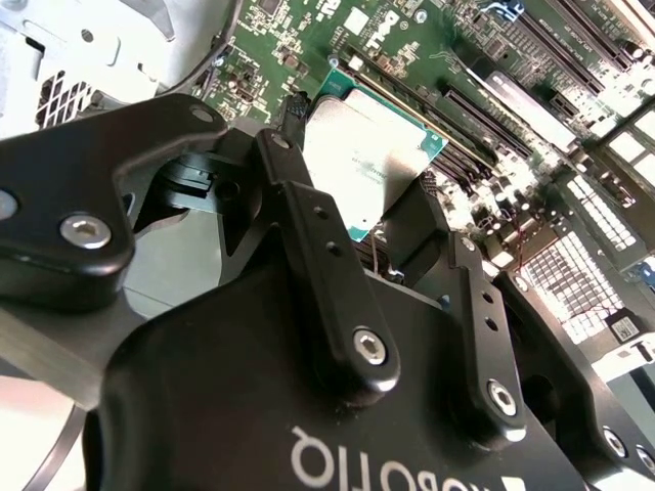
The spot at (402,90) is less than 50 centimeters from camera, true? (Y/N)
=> Y
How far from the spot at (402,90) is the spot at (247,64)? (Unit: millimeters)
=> 113
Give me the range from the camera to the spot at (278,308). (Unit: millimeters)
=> 79
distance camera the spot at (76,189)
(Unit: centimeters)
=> 7.0
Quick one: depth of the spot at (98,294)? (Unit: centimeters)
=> 6.6
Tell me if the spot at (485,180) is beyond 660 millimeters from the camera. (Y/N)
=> N
